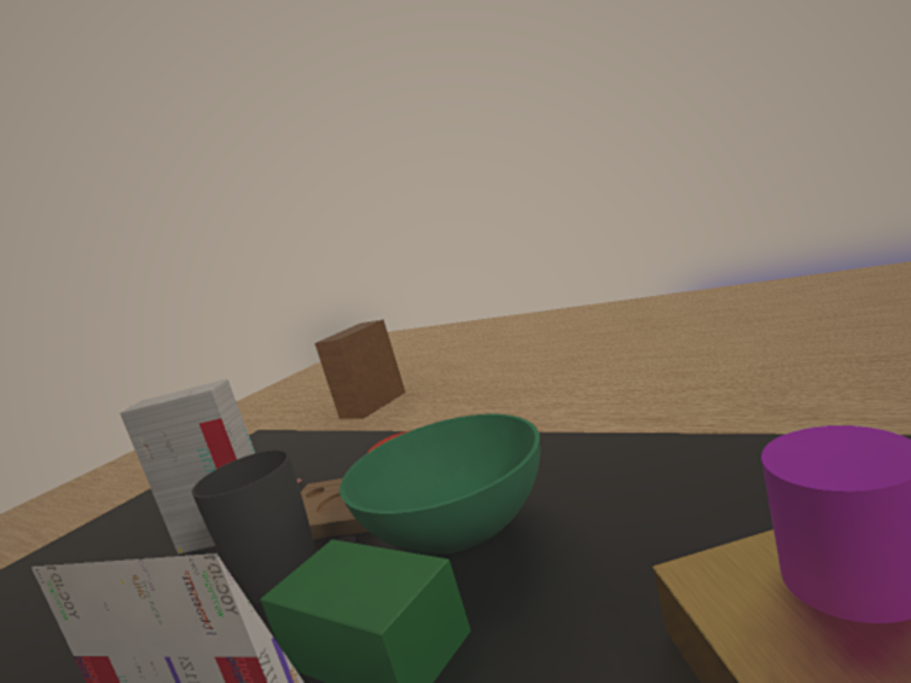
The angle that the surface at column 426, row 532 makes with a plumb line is 23°.
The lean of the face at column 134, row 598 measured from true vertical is 0°.
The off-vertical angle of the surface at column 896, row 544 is 0°.
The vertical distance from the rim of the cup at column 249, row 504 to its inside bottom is 73mm.
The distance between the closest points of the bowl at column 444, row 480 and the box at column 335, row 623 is 18mm.
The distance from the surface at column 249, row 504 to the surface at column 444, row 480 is 150mm.
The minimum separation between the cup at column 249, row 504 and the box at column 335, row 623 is 49mm.
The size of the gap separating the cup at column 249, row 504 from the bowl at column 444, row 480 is 29mm.
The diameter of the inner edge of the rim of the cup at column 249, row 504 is 61mm.
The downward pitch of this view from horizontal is 12°.
